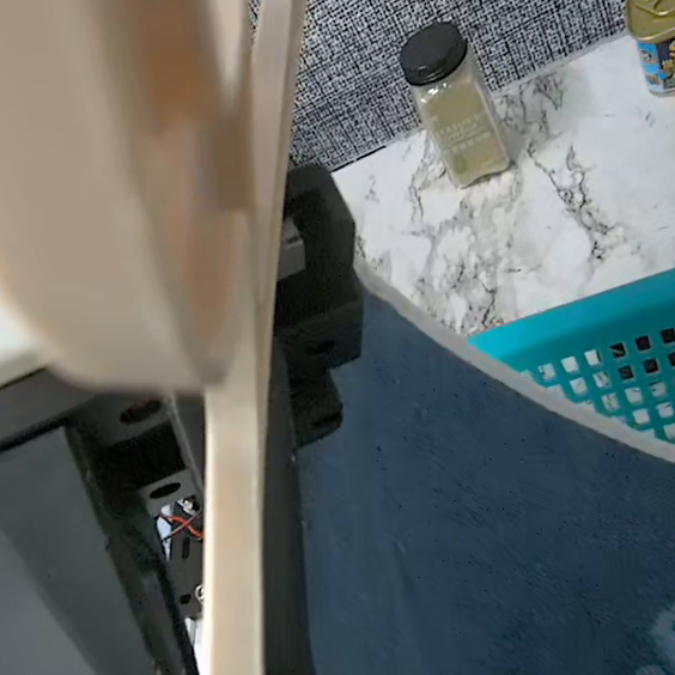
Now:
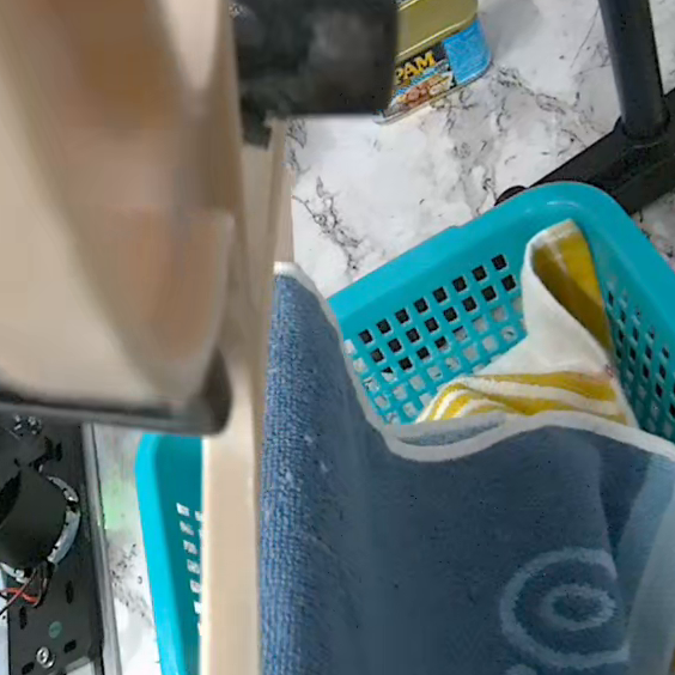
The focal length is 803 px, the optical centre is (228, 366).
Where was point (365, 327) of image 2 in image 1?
[619, 340]
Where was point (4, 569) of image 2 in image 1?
[172, 495]
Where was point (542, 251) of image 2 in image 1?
out of view
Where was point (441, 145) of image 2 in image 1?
out of view
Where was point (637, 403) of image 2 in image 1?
out of view
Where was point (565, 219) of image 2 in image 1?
out of view
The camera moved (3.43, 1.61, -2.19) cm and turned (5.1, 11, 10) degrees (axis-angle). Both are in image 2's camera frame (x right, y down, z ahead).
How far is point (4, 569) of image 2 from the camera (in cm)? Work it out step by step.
Match in image 1: (172, 495)
Lens distortion: small, but non-square pixels can throw off triangulation
Estimated depth ≈ 57.7 cm
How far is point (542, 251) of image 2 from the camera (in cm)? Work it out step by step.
Match in image 1: out of view, so can't triangulate
Estimated depth ≈ 37.7 cm
